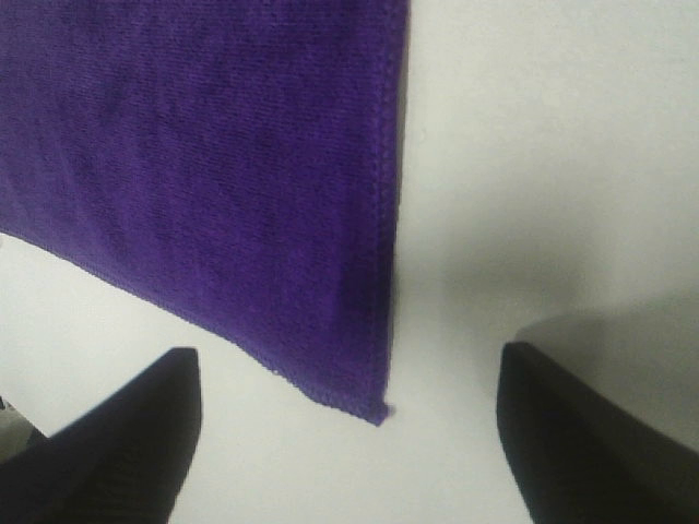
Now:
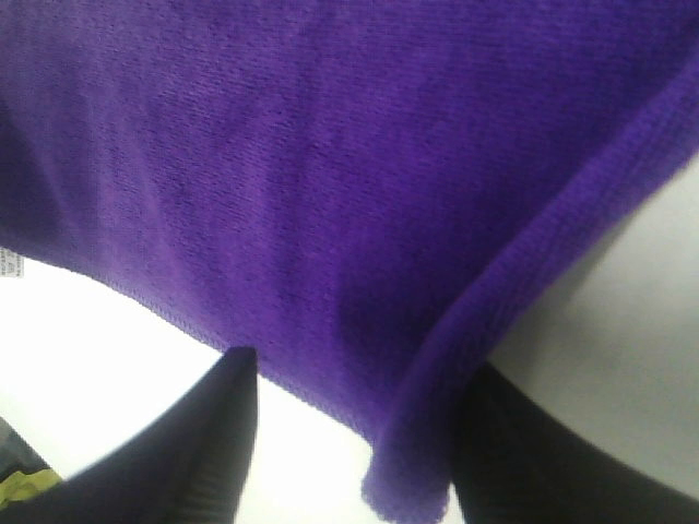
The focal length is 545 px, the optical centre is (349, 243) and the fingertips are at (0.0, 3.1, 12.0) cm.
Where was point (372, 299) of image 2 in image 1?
[212, 228]
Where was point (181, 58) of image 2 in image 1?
[73, 60]
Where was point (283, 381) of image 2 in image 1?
[166, 305]
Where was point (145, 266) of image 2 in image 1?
[72, 231]
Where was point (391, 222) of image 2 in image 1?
[213, 167]
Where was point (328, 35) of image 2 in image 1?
[156, 32]
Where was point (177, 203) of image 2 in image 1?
[84, 175]
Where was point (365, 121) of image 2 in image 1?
[186, 93]
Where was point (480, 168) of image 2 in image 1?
[253, 119]
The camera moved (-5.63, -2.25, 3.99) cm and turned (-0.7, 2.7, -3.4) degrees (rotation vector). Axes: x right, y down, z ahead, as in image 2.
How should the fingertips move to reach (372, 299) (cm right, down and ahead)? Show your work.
Match in image 1: (212, 228)
Lens distortion: small
Without the rotation = (212, 228) rotated by (0.7, -2.7, 3.4) degrees = (186, 212)
Disparity in x = 186 - 372 = -186 px
Pixels from centre = 186 - 349 = -163 px
Depth = (focal length * move right - pixels from centre * move ahead) / disparity = (545 * (-5.63) - (-163) * 3.99) / (-186) = (-3068.35 - (-650.37)) / (-186) = -2417.98 / (-186) = 13.0 cm
Right of the camera = (x - centre x) * depth / focal length = (372 - 349) * 13.0 / 545 = 0.5 cm
Down from the camera = (y - centre y) * depth / focal length = (299 - 243) * 13.0 / 545 = 1.3 cm
From the fingertips = (right, down, depth) - fingertips = (0.5, 1.3, 13.0) - (0.0, 3.1, 12.0) = (0.5, -1.8, 1.0) cm
Between the fingers? no
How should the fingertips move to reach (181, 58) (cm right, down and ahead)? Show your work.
Match in image 1: (73, 60)
Lens distortion: small
Without the rotation = (73, 60) rotated by (0.7, -2.7, 3.4) degrees = (51, 31)
Disparity in x = 51 - 181 = -130 px
Pixels from centre = 51 - 349 = -298 px
Depth = (focal length * move right - pixels from centre * move ahead) / disparity = (545 * (-5.63) - (-298) * 3.99) / (-130) = (-3068.35 - (-1189.02)) / (-130) = -1879.33 / (-130) = 14.5 cm
Right of the camera = (x - centre x) * depth / focal length = (181 - 349) * 14.5 / 545 = -4.5 cm
Down from the camera = (y - centre y) * depth / focal length = (58 - 243) * 14.5 / 545 = -4.9 cm
From the fingertips = (right, down, depth) - fingertips = (-4.5, -4.9, 14.5) - (0.0, 3.1, 12.0) = (-4.5, -8.0, 2.5) cm
Between the fingers? no
